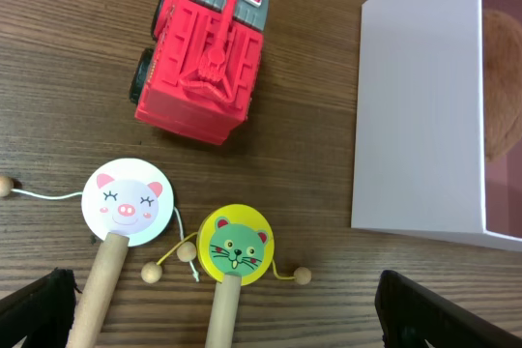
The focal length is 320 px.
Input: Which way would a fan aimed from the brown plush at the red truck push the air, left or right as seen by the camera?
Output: left
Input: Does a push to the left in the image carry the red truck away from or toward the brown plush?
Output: away from
